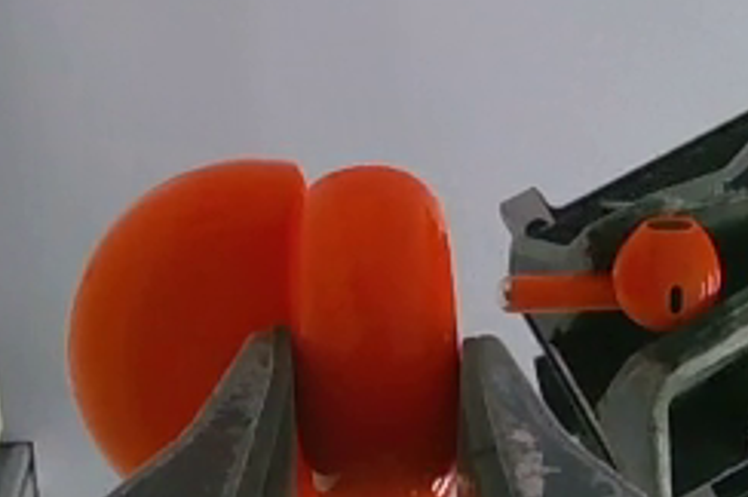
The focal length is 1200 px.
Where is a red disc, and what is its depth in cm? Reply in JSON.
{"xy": [372, 271], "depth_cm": 13.7}
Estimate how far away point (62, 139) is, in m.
0.763
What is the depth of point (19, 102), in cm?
75.2
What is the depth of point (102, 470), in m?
0.832
